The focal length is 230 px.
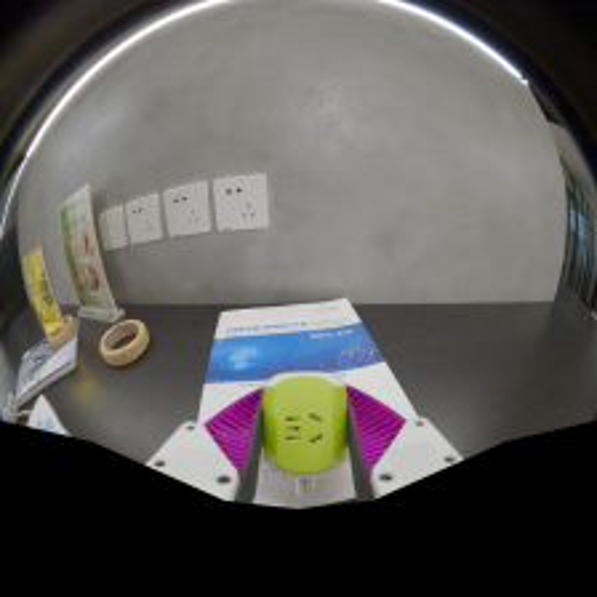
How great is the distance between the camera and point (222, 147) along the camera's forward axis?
298 millimetres

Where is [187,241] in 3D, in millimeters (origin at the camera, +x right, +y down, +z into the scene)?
(-197, -100, 372)

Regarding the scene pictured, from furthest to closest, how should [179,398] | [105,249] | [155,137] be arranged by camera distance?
1. [105,249]
2. [155,137]
3. [179,398]

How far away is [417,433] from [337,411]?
0.158 feet

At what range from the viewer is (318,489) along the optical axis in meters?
0.135

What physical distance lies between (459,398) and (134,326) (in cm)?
51.1

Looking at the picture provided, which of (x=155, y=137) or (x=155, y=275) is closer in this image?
(x=155, y=137)

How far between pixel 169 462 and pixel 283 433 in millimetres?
65

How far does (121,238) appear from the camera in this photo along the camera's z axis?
1.199 ft

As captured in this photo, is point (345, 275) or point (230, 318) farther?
point (345, 275)

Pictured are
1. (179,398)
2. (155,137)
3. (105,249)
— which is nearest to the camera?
(179,398)

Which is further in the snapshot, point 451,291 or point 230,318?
point 451,291

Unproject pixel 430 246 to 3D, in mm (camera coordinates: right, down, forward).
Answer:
(231, -90, 357)

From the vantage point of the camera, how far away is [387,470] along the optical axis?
0.205 ft

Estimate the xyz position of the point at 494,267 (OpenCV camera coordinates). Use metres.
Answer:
(0.420, -0.064, 0.362)

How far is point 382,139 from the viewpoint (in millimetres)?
283

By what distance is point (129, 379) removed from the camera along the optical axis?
253 millimetres

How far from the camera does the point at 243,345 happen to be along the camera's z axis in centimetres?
29.7

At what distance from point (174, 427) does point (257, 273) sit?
0.915 ft

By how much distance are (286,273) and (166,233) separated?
0.769ft

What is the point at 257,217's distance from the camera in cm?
34.9

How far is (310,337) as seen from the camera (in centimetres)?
31.0

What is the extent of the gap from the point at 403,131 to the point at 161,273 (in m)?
0.509
